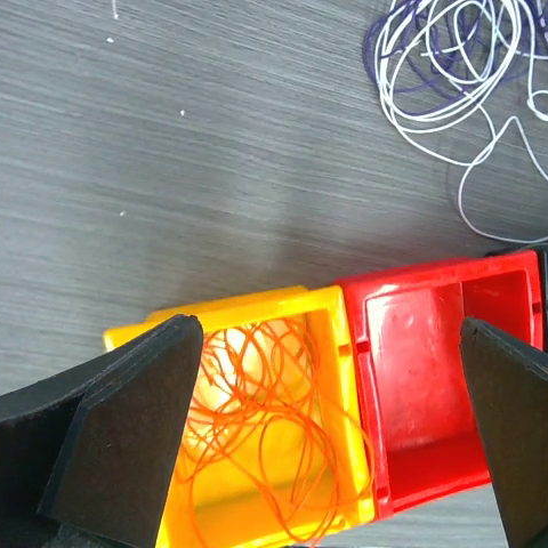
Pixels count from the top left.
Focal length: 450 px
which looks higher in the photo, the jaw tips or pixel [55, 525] The jaw tips
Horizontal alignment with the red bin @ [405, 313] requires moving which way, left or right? Right
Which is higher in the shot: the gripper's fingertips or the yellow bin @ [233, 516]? The gripper's fingertips
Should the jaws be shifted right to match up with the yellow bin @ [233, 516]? No
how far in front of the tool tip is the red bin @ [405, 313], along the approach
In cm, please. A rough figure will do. Approx. 11 cm
